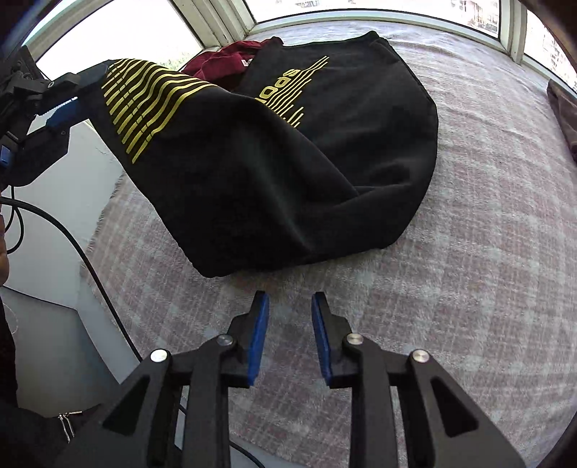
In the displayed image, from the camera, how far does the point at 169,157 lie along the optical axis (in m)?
0.108

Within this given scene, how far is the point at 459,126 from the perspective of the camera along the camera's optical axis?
144mm

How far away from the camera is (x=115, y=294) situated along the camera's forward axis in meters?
0.210

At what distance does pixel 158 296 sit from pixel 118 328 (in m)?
0.095

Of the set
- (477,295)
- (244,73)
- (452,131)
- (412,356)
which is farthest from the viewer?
(244,73)

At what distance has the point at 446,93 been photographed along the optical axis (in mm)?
160

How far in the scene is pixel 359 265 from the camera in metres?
0.138

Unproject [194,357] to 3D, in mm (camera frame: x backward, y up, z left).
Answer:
(-71, -45, 37)

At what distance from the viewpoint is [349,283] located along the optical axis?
5.36 inches

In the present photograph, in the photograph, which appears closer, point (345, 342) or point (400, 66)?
point (345, 342)

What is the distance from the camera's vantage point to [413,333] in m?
0.112

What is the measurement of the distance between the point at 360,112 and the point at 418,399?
211 millimetres

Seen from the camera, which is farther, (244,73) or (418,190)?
(244,73)

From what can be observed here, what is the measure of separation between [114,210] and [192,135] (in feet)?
0.941

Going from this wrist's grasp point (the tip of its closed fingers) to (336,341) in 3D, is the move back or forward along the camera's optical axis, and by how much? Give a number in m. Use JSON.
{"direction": "back", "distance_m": 0.050}

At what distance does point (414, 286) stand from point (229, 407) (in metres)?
0.159

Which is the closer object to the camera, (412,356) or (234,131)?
(412,356)

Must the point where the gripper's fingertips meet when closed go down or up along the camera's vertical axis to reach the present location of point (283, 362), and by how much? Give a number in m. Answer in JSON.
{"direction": "down", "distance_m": 0.045}

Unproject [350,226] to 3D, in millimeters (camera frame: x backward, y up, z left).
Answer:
(-134, 8, -37)

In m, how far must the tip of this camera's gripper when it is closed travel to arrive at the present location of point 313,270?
0.028

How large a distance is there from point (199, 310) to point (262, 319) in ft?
0.306

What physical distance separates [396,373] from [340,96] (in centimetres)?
23.5

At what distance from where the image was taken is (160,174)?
113mm

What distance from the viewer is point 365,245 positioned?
13.7cm

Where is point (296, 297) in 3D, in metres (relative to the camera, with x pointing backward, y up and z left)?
(-0.145, -0.039, -0.004)

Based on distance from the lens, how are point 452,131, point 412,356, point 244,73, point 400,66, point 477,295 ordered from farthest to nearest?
1. point 244,73
2. point 400,66
3. point 452,131
4. point 477,295
5. point 412,356

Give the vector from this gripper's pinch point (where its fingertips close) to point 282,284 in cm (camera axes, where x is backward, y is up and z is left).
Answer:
(-2.1, 0.6, 0.6)
